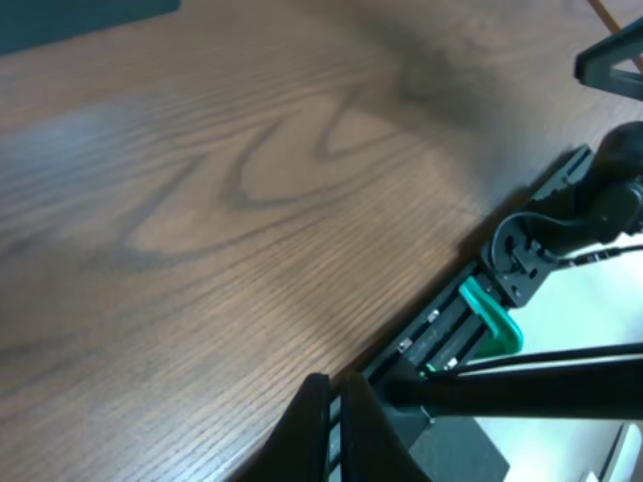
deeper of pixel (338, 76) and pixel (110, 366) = Pixel (338, 76)
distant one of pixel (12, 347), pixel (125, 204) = Pixel (125, 204)
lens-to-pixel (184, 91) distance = 36 cm
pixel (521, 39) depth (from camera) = 62 cm
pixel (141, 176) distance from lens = 32 cm
